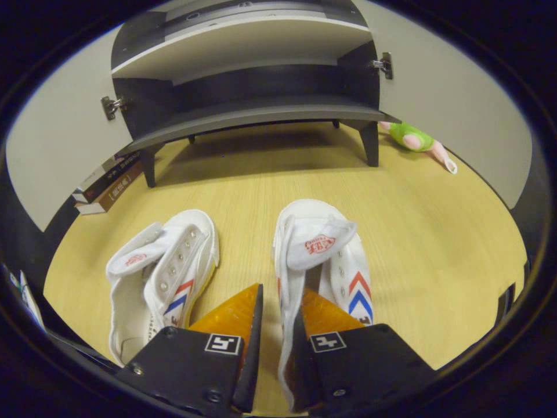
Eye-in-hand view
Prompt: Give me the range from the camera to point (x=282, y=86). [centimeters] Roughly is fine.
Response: 40 cm.

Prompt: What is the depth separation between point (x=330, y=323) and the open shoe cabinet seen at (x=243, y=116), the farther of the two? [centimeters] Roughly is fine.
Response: 14 cm.

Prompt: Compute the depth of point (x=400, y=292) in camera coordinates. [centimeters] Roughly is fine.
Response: 14 cm.

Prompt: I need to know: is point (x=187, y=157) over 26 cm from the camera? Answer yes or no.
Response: Yes.

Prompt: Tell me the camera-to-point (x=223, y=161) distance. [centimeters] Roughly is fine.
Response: 37 cm.

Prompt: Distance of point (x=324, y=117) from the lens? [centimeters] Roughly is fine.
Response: 23 cm.

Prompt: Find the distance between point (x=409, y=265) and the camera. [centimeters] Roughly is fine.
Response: 17 cm.

